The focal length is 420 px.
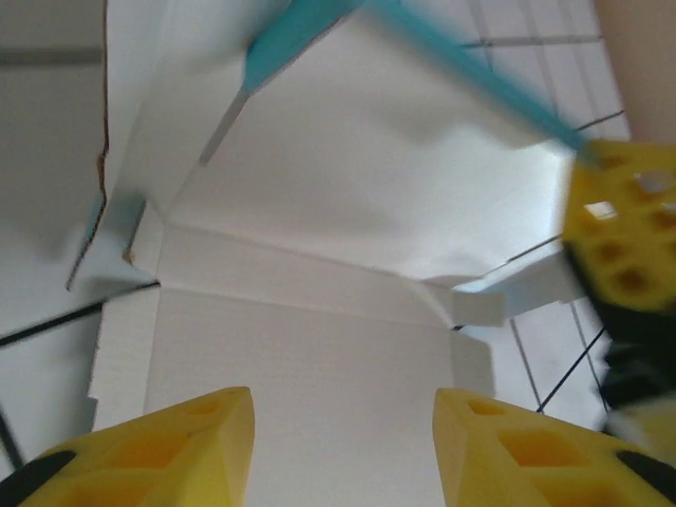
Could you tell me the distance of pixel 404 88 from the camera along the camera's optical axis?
12.3cm

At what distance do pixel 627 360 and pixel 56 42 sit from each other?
0.268m

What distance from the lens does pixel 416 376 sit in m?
0.259

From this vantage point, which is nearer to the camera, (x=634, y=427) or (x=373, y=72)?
(x=373, y=72)

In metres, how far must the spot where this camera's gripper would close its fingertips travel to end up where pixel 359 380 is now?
0.144

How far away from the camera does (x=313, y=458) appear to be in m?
0.209

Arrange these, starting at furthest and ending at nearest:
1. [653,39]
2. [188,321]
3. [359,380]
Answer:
[653,39], [359,380], [188,321]

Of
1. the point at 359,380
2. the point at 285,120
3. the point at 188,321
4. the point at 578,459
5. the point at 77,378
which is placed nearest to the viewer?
the point at 578,459

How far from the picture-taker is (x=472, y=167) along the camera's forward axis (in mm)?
164

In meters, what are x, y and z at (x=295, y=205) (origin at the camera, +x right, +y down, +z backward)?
(-0.018, -0.022, -0.182)

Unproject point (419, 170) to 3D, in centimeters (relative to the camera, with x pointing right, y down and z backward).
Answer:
(3.3, -3.3, -16.3)

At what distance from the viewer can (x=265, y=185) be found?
16.8cm

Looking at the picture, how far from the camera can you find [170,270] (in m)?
0.182

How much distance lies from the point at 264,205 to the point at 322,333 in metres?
0.080

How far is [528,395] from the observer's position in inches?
12.91

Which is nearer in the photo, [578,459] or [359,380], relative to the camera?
[578,459]

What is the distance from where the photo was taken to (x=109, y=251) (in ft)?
0.555

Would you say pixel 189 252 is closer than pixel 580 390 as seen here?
Yes

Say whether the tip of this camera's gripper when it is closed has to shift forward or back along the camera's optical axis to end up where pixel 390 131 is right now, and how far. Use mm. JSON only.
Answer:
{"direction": "forward", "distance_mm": 48}

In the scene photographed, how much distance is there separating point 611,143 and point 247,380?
176 mm

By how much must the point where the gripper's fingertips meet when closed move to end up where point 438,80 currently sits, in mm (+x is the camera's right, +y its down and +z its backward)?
(29, -85, -27)

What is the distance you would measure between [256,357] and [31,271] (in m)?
0.098

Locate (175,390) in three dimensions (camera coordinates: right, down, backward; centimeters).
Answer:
(-6.8, 5.7, -17.6)

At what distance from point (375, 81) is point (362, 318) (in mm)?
148

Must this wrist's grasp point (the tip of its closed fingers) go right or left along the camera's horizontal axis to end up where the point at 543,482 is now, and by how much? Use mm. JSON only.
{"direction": "right", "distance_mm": 27}

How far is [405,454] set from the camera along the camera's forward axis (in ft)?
0.801

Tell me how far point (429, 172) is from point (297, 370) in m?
0.116
